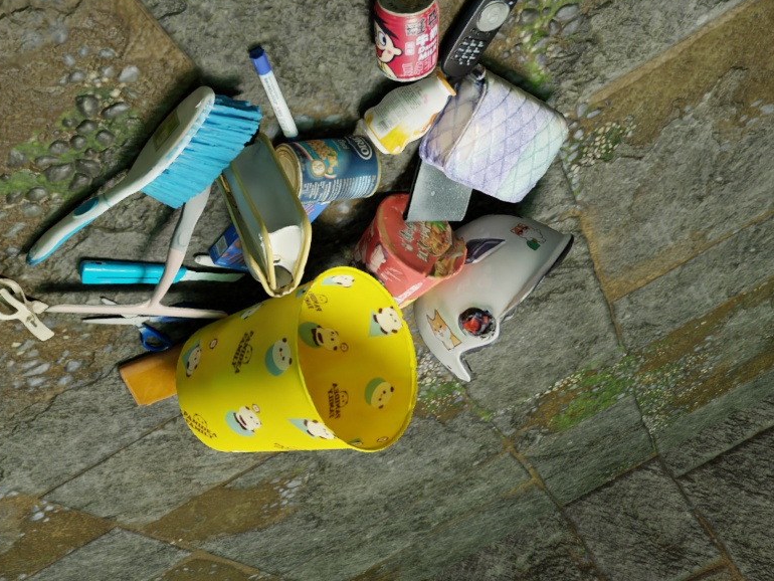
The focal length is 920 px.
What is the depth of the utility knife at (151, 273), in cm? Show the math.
Opposite edges: (80, 273), (244, 274)
Real size across the line of sight ~ 20.9 cm
Apparent size = sqrt((244 - 80)**2 + (274 - 273)**2) = 164 px
Distance from the camera = focal length * real size / apparent size = 920 * 20.9 / 164 = 117.2 cm
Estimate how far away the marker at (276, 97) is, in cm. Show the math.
Opposite edges: (254, 46), (292, 139)
Real size across the line of sight ~ 11.0 cm
Apparent size = sqrt((292 - 254)**2 + (139 - 46)**2) = 100 px
Distance from the camera = focal length * real size / apparent size = 920 * 11.0 / 100 = 101.2 cm
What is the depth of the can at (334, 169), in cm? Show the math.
Opposite edges: (286, 175), (380, 164)
Real size across the line of sight ~ 11.1 cm
Apparent size = sqrt((380 - 286)**2 + (175 - 164)**2) = 95 px
Distance from the camera = focal length * real size / apparent size = 920 * 11.1 / 95 = 107.5 cm
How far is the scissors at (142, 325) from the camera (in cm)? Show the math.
Opposite edges: (84, 319), (172, 344)
Real size across the line of sight ~ 12.4 cm
Apparent size = sqrt((172 - 84)**2 + (344 - 319)**2) = 91 px
Distance from the camera = focal length * real size / apparent size = 920 * 12.4 / 91 = 125.4 cm
